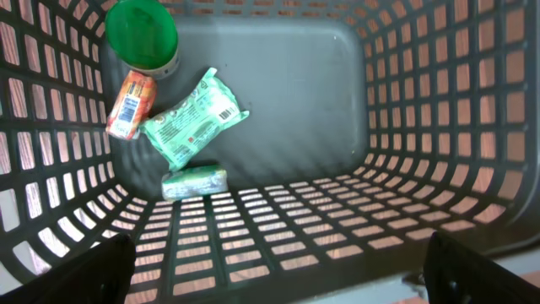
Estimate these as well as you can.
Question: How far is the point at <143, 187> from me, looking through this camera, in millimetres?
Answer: 352 millimetres.

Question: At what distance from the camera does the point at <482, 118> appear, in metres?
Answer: 0.261 metres.

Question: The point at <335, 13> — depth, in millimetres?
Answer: 380 millimetres.

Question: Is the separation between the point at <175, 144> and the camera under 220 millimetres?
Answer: No.

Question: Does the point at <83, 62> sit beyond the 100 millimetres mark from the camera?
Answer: Yes.

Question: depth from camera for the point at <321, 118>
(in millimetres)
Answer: 413 millimetres.

